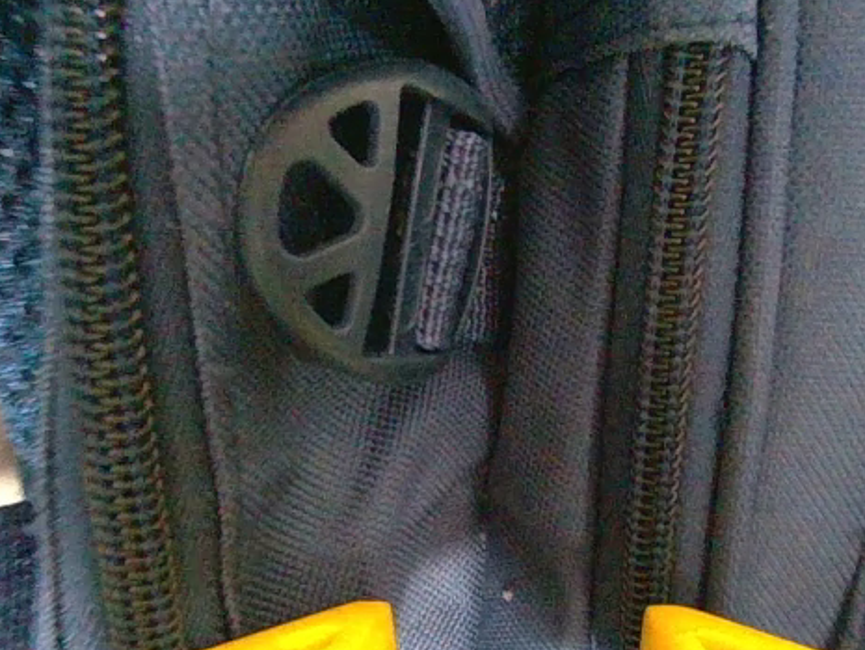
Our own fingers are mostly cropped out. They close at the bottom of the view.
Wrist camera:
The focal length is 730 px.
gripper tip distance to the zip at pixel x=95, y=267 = 0.065 m.
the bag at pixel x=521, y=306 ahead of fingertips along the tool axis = 0.021 m.
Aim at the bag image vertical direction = Up.
